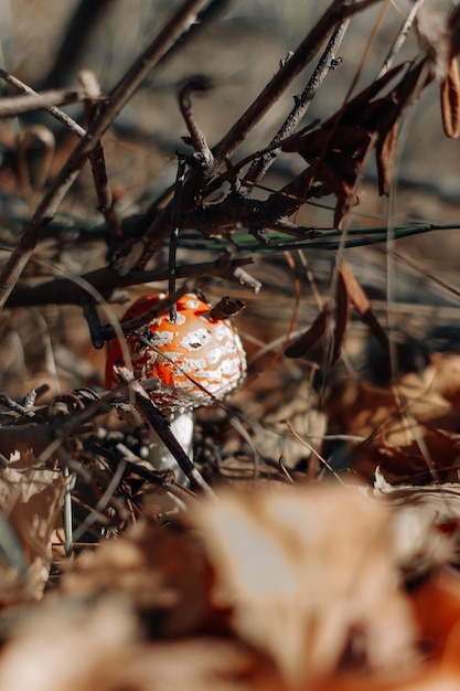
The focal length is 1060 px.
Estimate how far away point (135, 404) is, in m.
0.428
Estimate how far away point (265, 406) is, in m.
0.558
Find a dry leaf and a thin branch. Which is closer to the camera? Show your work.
Dry leaf: pixel (308, 576), depth ≈ 31.9 cm
Thin branch: pixel (164, 433), depth ≈ 42.0 cm
Depths: 31.9 < 42.0
Answer: dry leaf
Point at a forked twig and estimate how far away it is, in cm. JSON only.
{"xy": [300, 105], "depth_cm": 43.6}
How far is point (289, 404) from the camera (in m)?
0.554
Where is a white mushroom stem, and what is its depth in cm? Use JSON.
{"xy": [183, 439], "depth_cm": 52.6}
